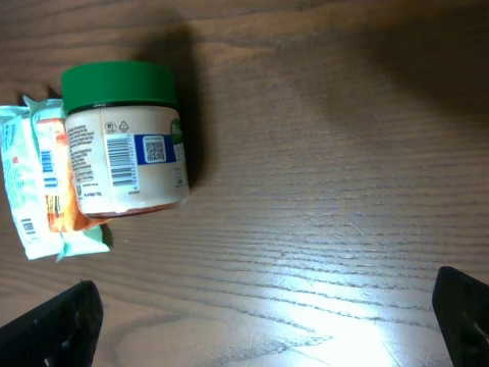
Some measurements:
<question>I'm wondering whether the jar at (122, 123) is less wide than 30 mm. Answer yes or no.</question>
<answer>no</answer>
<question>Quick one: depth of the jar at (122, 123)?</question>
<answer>18.0 cm</answer>
